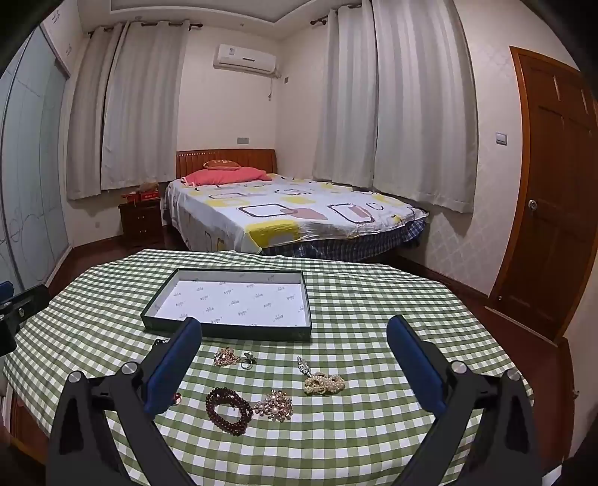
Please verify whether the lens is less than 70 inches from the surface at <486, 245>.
Yes.
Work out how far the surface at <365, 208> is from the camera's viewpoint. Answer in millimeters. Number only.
1303
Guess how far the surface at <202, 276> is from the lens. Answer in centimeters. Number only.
54.3
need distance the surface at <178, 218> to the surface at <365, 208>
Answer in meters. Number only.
1.420
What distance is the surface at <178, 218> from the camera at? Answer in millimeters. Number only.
1693
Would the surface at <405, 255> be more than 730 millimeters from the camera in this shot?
Yes.
